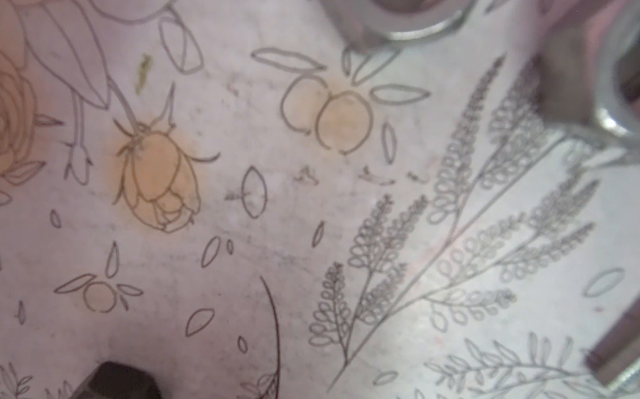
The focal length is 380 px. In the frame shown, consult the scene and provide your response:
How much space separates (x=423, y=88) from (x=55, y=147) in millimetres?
67

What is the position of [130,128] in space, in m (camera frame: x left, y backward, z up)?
(0.035, -0.067, 0.012)

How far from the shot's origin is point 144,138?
67mm

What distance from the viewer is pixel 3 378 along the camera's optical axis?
0.076 meters

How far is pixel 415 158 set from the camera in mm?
72

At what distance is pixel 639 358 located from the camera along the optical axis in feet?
0.279

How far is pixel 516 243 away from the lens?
0.253 ft

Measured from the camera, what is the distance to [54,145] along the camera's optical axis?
6.6cm

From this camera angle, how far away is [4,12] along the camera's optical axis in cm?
6.1

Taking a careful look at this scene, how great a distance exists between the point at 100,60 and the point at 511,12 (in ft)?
0.222

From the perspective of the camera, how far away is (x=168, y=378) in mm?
78

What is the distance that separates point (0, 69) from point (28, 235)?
0.030m

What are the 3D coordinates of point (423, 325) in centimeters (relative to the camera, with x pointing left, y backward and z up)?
(-2.0, -8.0, -2.4)

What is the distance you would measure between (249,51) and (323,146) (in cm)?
2.0

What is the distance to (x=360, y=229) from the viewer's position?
74mm

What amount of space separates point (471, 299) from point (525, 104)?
0.035m

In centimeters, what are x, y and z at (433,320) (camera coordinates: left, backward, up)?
(-2.2, -8.0, -2.3)

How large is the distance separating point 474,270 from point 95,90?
0.253 feet
